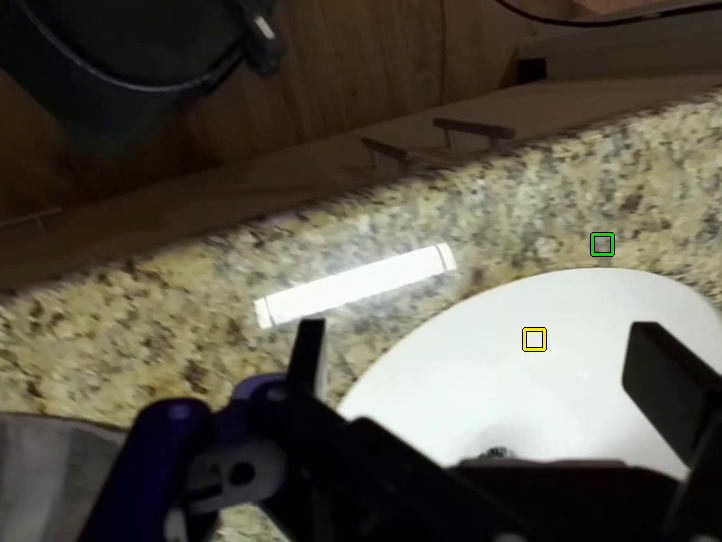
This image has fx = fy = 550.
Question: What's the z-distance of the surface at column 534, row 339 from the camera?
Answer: 47.3 cm

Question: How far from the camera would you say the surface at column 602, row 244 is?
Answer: 43.8 cm

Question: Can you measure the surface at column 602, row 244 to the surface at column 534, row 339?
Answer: 9.8 cm

